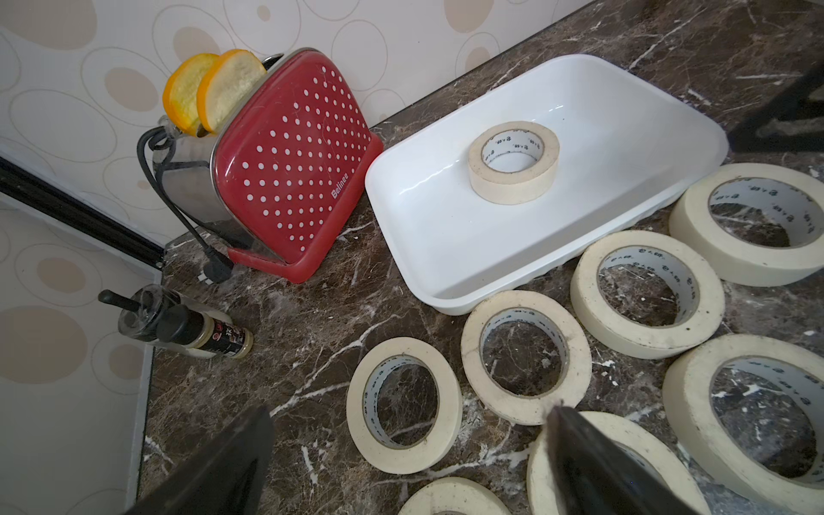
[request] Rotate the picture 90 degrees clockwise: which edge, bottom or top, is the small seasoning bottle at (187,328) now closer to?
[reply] Top.
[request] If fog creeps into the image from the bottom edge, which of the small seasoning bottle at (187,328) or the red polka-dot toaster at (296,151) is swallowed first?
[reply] The small seasoning bottle.
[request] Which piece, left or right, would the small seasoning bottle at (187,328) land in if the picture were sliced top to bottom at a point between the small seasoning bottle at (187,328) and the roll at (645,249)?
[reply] Left.
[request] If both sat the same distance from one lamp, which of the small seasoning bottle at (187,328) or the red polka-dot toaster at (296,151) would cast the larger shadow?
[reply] The red polka-dot toaster.
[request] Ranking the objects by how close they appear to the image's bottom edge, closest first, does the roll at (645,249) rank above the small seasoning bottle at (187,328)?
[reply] No.
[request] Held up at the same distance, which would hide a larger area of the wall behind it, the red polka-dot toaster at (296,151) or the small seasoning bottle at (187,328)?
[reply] The red polka-dot toaster.
